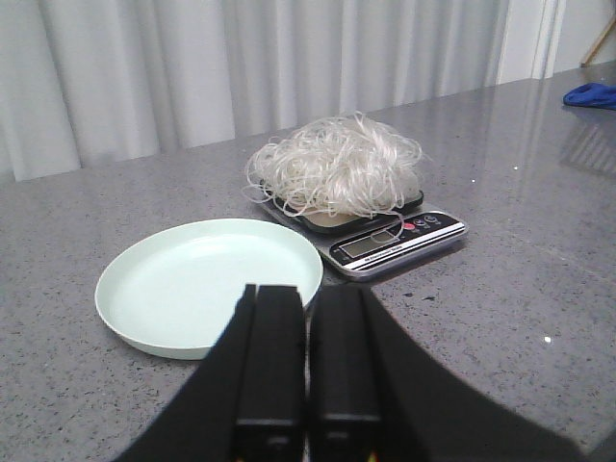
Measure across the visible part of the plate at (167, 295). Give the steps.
Real size ≈ 17.6 cm
Edges: (112, 328), (300, 235)
Size in the image = √((300 − 112)² + (328 − 235)²) = 210 px
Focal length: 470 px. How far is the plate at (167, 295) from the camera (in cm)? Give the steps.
Depth = focal length × real size / size in the image = 470 × 17.6 / 210 = 39.4 cm
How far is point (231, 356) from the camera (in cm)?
8.4
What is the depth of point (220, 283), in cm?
40.9
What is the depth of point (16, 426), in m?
0.286
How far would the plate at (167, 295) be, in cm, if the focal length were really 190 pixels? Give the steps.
Depth = focal length × real size / size in the image = 190 × 17.6 / 210 = 15.9 cm
